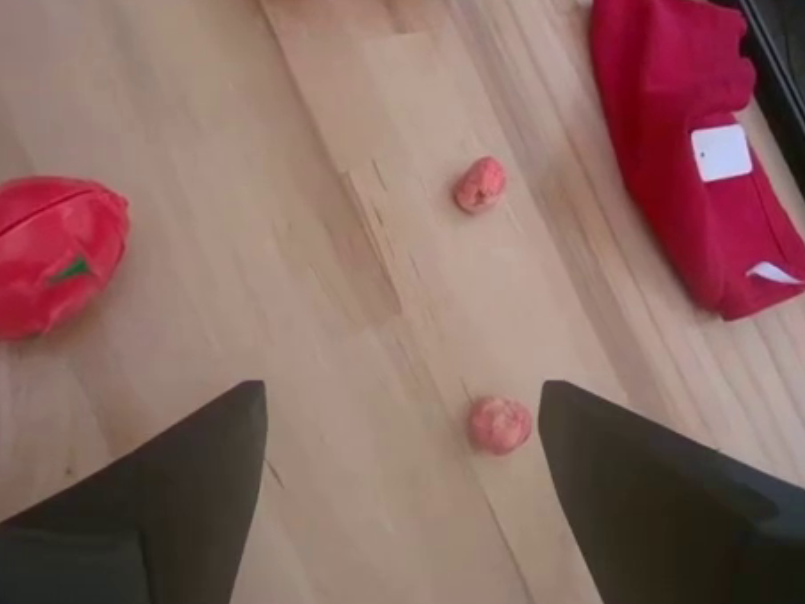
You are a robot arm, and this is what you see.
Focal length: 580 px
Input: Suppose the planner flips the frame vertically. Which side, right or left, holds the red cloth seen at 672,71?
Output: Right.
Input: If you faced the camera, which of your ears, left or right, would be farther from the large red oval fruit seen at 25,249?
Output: Left.
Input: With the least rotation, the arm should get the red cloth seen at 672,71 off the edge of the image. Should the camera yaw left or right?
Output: Left.
